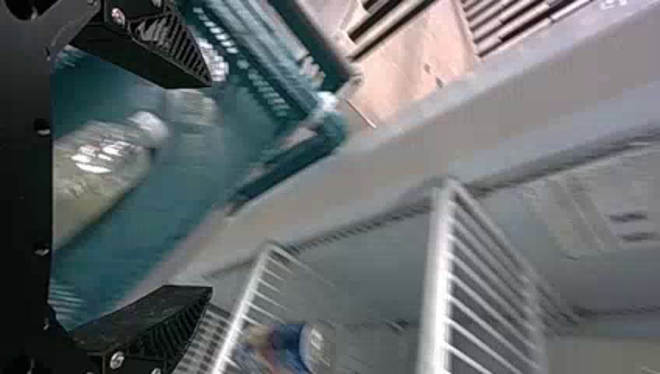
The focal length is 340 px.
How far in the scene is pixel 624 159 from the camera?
0.250 metres

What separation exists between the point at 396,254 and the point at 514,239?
0.455 ft

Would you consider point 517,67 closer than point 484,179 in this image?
Yes

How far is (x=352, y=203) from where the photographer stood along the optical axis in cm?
36.9

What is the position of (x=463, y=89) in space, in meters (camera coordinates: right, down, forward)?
(0.095, -0.071, 0.251)

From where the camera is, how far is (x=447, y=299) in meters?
0.230

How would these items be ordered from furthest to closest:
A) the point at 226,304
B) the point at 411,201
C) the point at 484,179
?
1. the point at 226,304
2. the point at 411,201
3. the point at 484,179

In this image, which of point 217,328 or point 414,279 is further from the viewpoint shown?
point 217,328

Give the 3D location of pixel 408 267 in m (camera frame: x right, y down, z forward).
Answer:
(0.097, 0.108, 0.448)

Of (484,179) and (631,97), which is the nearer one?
(631,97)

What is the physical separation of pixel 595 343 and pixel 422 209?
0.190 metres

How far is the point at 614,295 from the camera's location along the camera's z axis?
387 millimetres

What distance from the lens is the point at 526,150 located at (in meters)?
0.264

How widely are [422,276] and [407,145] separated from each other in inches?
9.33

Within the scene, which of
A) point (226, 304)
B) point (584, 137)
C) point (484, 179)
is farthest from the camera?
point (226, 304)

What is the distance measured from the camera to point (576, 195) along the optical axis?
287 millimetres

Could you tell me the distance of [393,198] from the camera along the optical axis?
1.137 feet

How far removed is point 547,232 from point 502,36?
2.864 meters

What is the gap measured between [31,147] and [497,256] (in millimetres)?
354

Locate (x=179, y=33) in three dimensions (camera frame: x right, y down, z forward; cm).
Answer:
(-6.7, -6.5, 14.4)

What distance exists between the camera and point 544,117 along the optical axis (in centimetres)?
24.0

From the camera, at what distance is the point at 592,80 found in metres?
0.213

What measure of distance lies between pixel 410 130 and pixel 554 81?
103 mm
